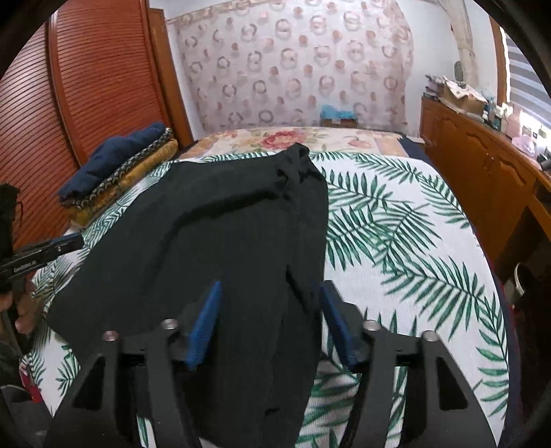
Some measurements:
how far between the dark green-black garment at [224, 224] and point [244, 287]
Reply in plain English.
0.070 m

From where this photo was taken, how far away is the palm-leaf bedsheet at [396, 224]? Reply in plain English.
The camera is 0.188 m from the palm-leaf bedsheet at [396, 224].

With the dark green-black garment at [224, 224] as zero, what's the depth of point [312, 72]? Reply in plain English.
It's 1.335 m deeper.

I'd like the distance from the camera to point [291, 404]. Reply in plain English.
Close to 0.091 m.

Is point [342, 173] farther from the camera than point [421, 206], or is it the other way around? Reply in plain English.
My answer is point [342, 173].

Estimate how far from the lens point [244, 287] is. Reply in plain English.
I'd estimate 0.148 m.

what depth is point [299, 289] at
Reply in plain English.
Maybe 0.146 m.

